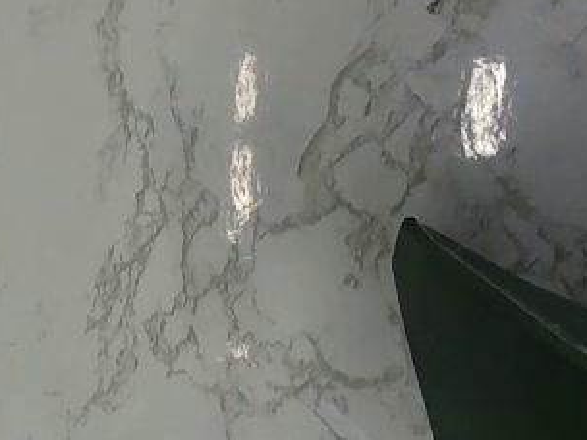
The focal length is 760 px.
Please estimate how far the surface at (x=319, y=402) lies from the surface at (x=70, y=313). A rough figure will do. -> 9 cm
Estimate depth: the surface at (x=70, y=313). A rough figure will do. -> 23 cm
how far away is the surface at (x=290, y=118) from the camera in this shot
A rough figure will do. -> 17 cm
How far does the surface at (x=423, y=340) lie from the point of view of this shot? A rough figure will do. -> 14 cm
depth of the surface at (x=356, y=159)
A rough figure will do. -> 16 cm
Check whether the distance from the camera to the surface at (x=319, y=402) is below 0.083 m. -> nope
